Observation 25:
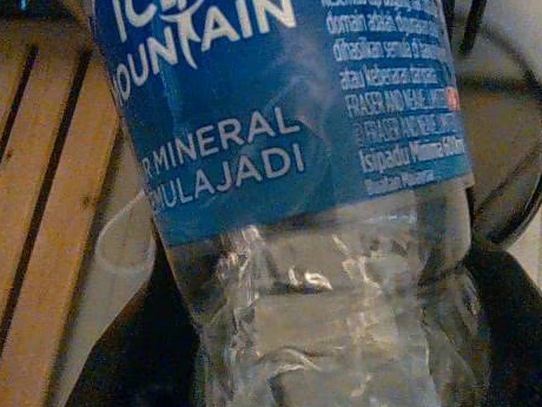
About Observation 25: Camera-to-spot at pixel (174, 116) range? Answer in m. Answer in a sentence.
I'd estimate 0.061 metres.

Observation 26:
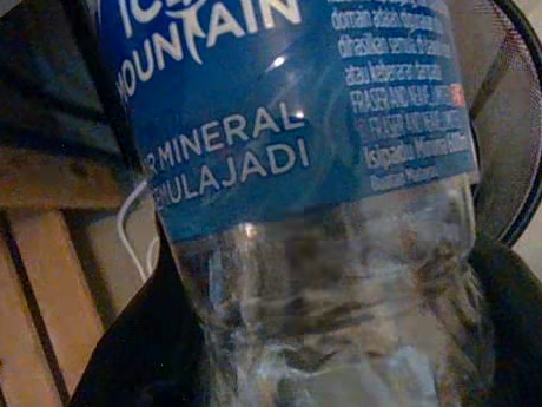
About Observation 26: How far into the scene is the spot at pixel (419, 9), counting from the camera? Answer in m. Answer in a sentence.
That's 0.062 metres.

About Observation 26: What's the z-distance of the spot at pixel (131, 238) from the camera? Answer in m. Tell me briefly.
Around 0.660 metres.

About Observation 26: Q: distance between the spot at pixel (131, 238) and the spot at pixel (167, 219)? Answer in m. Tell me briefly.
Looks like 0.619 metres.

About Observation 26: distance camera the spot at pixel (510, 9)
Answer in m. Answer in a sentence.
I'd say 0.299 metres.

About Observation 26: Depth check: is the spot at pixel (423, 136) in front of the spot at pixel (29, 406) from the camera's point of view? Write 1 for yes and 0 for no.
1

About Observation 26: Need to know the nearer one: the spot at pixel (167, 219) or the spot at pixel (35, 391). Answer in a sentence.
The spot at pixel (167, 219) is the nearer one.

